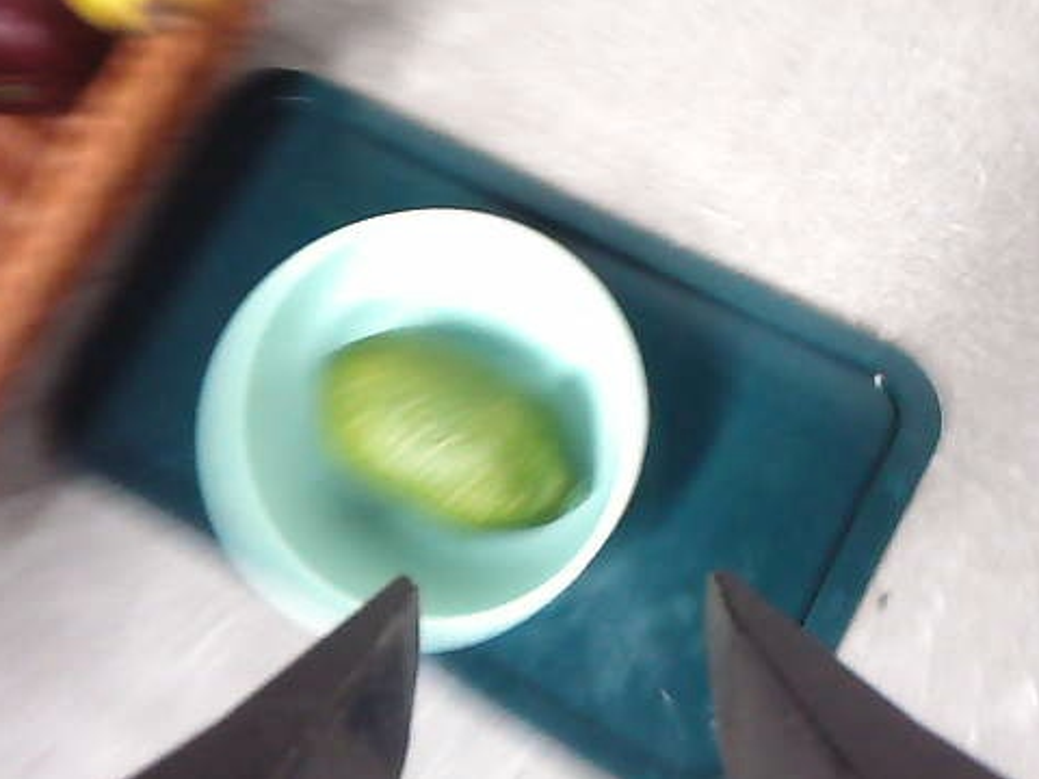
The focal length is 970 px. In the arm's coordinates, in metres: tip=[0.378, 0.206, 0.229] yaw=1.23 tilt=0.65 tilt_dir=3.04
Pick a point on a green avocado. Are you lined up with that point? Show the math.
Green avocado: pixel (449, 429)
Where the gripper would land if lowered vertically: (661, 622)
Error right in the image ≈ -0.055 m
Error up in the image ≈ 0.051 m
Image right, in the arm's axes = (cos(yaw), sin(yaw)) = (cos(1.23), sin(1.23)) = (0.334, 0.942)
Image up, in the arm's axes = (-sin(yaw), cos(yaw)) = (-0.942, 0.334)
Move = error right × image right + error up × image up = -0.055 × (0.334, 0.942) + 0.051 × (-0.942, 0.334) = (-0.066, -0.035) m
New position = tip + move = (0.378, 0.206) + (-0.066, -0.035) = (0.312, 0.171) m
Distance to move = √((-0.066)² + (-0.035)²) = 0.075 m
Lined up (within 0.02 m)? 0.075 ≥ 0.02, so no
